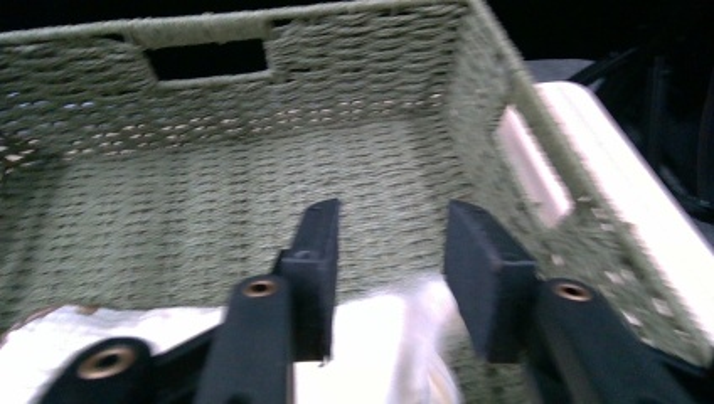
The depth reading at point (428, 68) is 30.0 cm.
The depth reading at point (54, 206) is 28.8 cm.
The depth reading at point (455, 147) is 32.2 cm.
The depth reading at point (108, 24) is 22.2 cm.
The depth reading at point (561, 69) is 130.4 cm.
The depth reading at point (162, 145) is 31.8 cm.
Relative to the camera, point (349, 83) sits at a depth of 29.8 cm.
